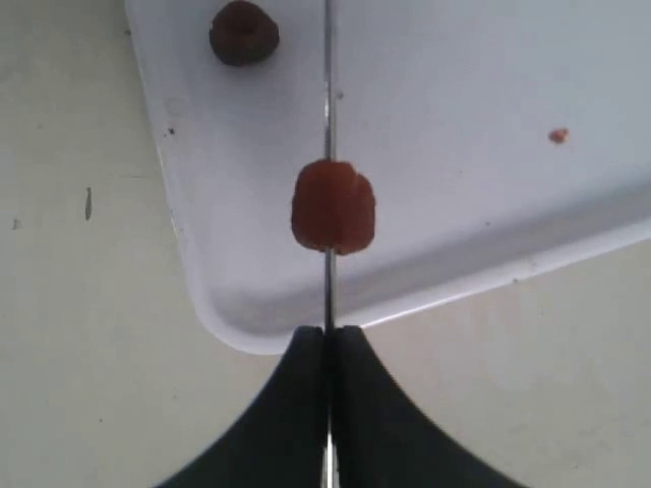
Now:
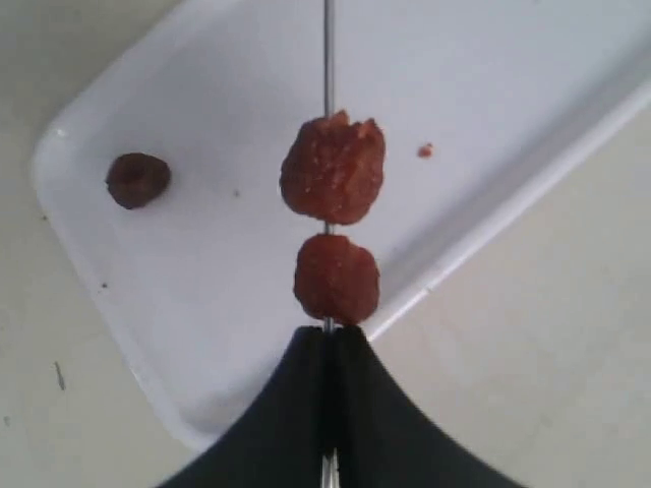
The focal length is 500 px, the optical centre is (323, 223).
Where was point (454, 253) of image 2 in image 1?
[553, 253]
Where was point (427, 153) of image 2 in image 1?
[560, 138]
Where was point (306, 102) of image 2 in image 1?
[454, 34]
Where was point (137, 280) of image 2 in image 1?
[204, 139]
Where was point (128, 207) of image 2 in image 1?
[223, 61]
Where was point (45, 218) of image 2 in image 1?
[128, 32]
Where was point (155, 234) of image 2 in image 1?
[239, 101]
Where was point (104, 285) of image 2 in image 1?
[171, 131]
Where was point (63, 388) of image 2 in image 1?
[87, 218]
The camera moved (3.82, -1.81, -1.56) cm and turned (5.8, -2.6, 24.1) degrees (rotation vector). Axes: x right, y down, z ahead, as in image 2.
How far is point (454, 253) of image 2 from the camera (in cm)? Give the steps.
Same point in image 1: (553, 253)
Lens distortion: small
With the camera's turn undone = (553, 253) rotated by (-5.8, 2.6, -24.1) degrees = (583, 200)
Shift in x = 583 - 454 = 129 px
Pixels from centre = 583 - 323 = 260 px
Depth = (focal length * move right - pixels from centre * move ahead) / shift = (500 * 3.82 - 260 * (-1.56)) / 129 = (1910 - (-405.6)) / 129 = 2315.6 / 129 = 18.0 cm
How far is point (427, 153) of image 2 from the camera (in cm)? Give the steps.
Same point in image 1: (560, 138)
Lens distortion: small
With the camera's turn undone = (560, 138) rotated by (-5.8, 2.6, -24.1) degrees = (537, 93)
Shift in x = 537 - 427 = 110 px
Pixels from centre = 537 - 323 = 214 px
Depth = (focal length * move right - pixels from centre * move ahead) / shift = (500 * 3.82 - 214 * (-1.56)) / 110 = (1910 - (-333.84)) / 110 = 2243.84 / 110 = 20.4 cm
